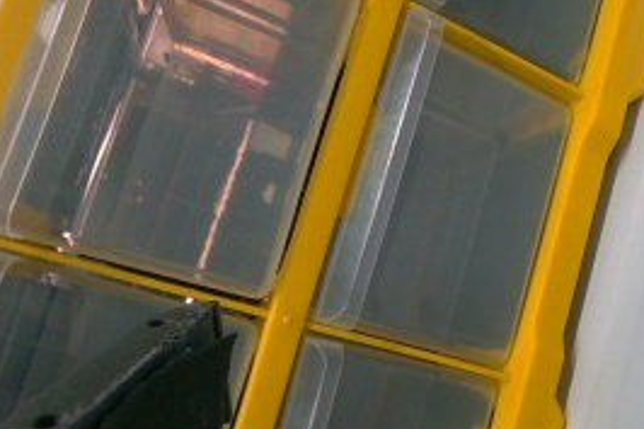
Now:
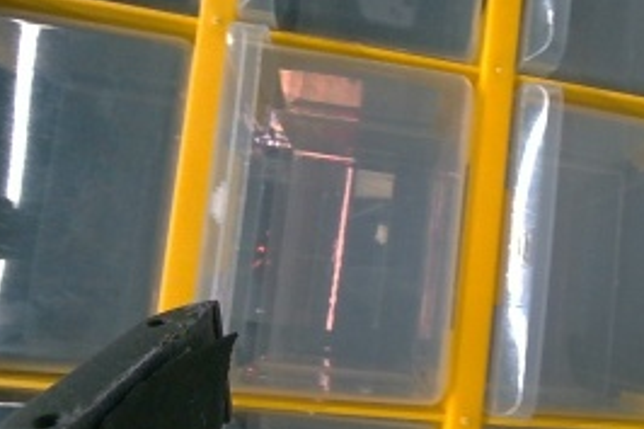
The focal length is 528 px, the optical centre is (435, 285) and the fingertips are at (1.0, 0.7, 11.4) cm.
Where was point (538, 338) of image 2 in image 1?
[375, 251]
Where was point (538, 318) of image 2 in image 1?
[378, 232]
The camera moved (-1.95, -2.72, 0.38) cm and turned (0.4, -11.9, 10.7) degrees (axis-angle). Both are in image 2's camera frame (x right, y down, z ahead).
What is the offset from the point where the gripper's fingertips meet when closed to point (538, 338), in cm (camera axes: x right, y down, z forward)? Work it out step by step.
In image 1: (375, 251)
Lens distortion: small
Without the rotation = (375, 251) rotated by (-0.4, 11.9, -10.7) degrees = (480, 256)
Shift in y = 256 − 338 = -82 px
Pixels from centre = 256 − 285 = -29 px
Depth = (focal length × move down − pixels from centre × move ahead) ÷ shift = (528 × (-2.72) − (-29) × 0.38) ÷ (-82) = (-1436.16 − (-11.02)) ÷ (-82) = -1425.14 ÷ (-82) = 17.4 cm
Right of the camera = (x − centre x) × depth ÷ focal length = (538 − 435) × 17.4 ÷ 528 = 3.4 cm
Down from the camera = (y − centre y) × depth ÷ focal length = (338 − 285) × 17.4 ÷ 528 = 1.7 cm
Offset = (right, down, depth) − fingertips = (3.4, 1.7, 17.4) − (1.0, 0.7, 11.4) = (2.4, 1.0, 6.0) cm
Would closing now pinch that exact spot? no
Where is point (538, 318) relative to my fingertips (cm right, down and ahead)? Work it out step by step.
In image 1: (378, 232)
Lens distortion: small
Without the rotation = (378, 232) rotated by (-0.4, 11.9, -10.7) degrees = (479, 237)
Shift in y = 237 − 318 = -81 px
Pixels from centre = 237 − 285 = -48 px
Depth = (focal length × move down − pixels from centre × move ahead) ÷ shift = (528 × (-2.72) − (-48) × 0.38) ÷ (-81) = (-1436.16 − (-18.24)) ÷ (-81) = -1417.92 ÷ (-81) = 17.5 cm
Right of the camera = (x − centre x) × depth ÷ focal length = (538 − 435) × 17.5 ÷ 528 = 3.4 cm
Down from the camera = (y − centre y) × depth ÷ focal length = (318 − 285) × 17.5 ÷ 528 = 1.1 cm
Offset = (right, down, depth) − fingertips = (3.4, 1.1, 17.5) − (1.0, 0.7, 11.4) = (2.4, 0.4, 6.1) cm
Would closing now pinch that exact spot? no
